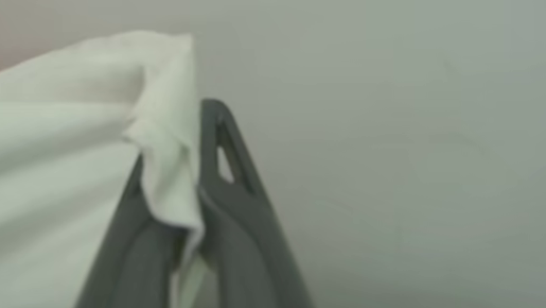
[request] What is the distance between the camera and the spot at pixel [401, 156]? Use millimetres.
[reply] 347 mm.
[request] Under 100 mm from the camera, the spot at pixel [159, 17]? Yes or no?
[reply] No.
[request] What's the range from the camera to the spot at pixel [301, 51]? Use millimetres.
[reply] 288 mm.
[request] what is distance between the spot at pixel [360, 126] and the spot at pixel [504, 38]
Use millimetres.
[reply] 91 mm.
[request] Would you say the spot at pixel [360, 126] lies more than 800 mm from where the camera is? Yes or no?
[reply] No.
[request] is the spot at pixel [268, 46] behind the spot at pixel [393, 123] depth-wise
Yes or no?
[reply] No.
